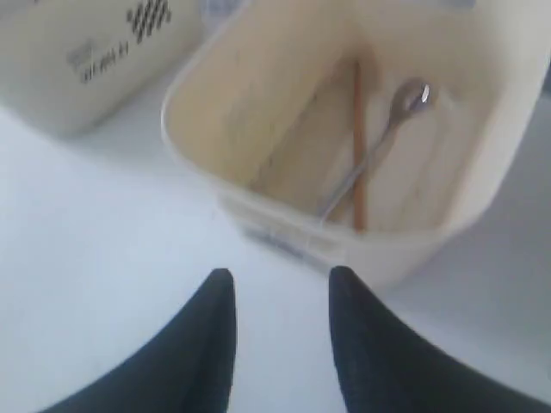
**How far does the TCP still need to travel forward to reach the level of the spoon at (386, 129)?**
27.9 cm

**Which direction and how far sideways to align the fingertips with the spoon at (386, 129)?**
Right 10.6 cm

